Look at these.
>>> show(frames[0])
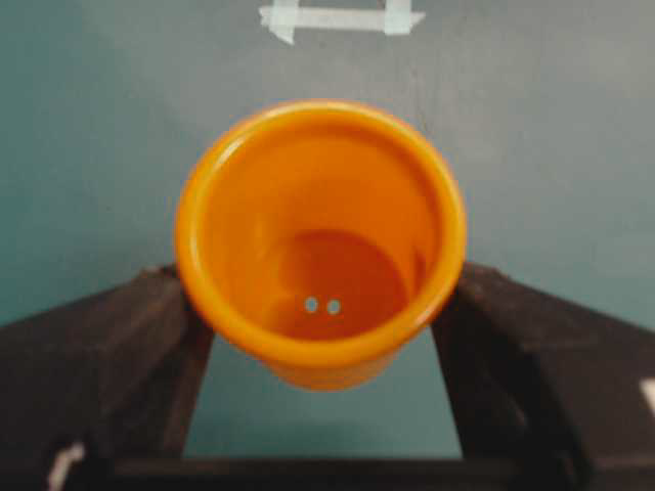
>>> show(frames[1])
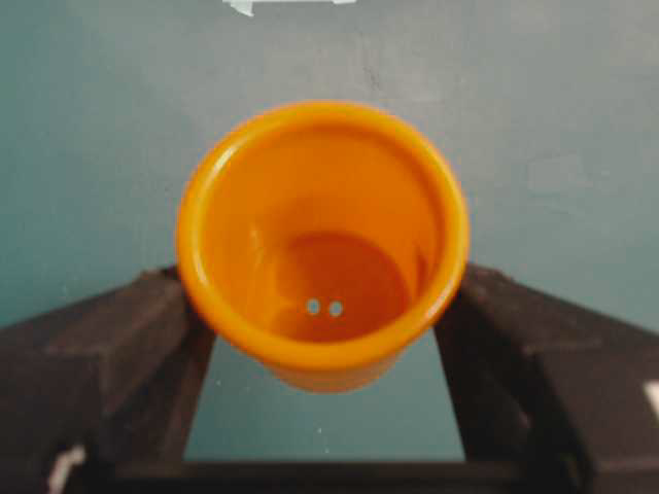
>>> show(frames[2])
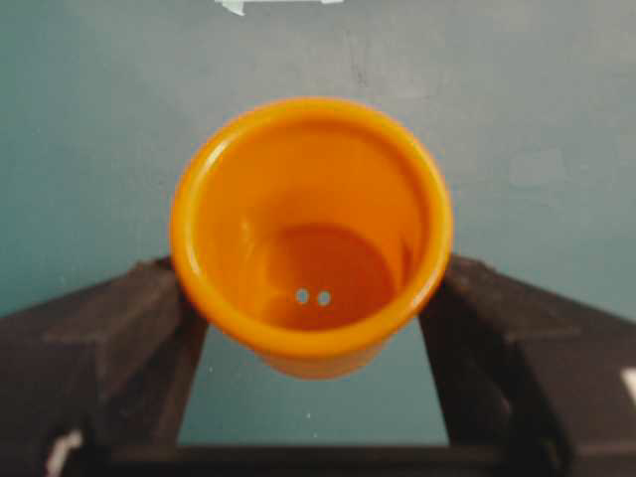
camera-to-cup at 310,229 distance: 158 mm.
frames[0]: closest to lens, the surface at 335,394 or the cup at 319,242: The cup at 319,242.
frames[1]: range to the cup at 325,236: 158 mm.
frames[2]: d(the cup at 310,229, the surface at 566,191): 148 mm.
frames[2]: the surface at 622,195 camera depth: 259 mm.
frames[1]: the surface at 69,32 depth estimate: 326 mm.
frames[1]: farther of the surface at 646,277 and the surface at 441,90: The surface at 441,90.
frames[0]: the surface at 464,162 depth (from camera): 251 mm.
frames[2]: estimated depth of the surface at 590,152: 271 mm.
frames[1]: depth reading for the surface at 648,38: 310 mm.
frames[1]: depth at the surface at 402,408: 226 mm.
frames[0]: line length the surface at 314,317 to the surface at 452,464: 87 mm.
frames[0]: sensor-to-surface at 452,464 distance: 78 mm.
